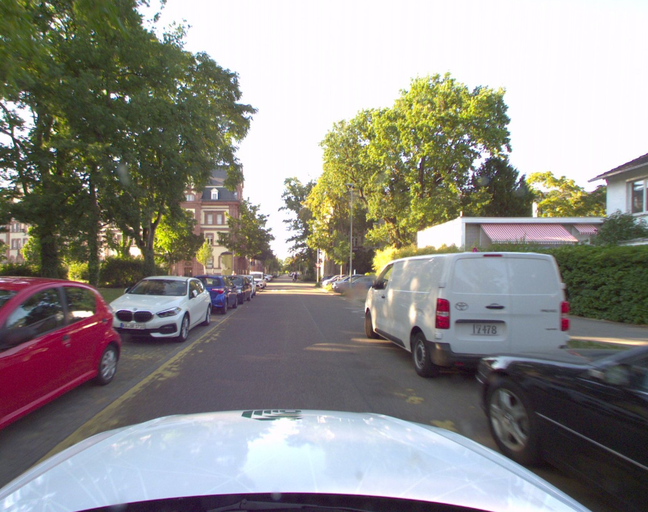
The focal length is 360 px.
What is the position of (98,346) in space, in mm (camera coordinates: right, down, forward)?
(-2870, 1129, 4181)

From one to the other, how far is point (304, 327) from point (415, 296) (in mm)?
4945

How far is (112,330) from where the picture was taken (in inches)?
182

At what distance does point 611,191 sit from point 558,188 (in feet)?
162

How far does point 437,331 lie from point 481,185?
42.8m

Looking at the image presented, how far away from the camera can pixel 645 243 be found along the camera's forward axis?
13.0 meters

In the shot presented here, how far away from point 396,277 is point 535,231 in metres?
29.7

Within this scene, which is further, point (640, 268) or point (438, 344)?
point (640, 268)

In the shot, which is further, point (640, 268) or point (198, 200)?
point (198, 200)

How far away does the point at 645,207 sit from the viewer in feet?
57.5

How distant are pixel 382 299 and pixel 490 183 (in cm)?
4125

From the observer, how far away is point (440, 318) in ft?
17.7

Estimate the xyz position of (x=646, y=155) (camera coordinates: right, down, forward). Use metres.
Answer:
(13.87, -4.28, 18.71)

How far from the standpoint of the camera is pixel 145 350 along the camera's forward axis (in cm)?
671

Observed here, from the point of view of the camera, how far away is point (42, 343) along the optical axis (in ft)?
10.4

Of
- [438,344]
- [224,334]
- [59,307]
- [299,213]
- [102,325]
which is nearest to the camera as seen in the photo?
[59,307]

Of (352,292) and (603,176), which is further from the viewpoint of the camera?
(352,292)

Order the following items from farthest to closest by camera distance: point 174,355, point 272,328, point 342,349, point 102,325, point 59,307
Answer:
point 272,328 → point 342,349 → point 174,355 → point 102,325 → point 59,307

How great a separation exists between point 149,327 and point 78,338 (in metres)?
3.40

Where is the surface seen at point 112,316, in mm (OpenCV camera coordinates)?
(-2991, 838, 4692)

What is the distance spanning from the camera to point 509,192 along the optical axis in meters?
45.5

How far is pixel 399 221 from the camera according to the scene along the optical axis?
50094 millimetres

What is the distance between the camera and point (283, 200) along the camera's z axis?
75.8 metres
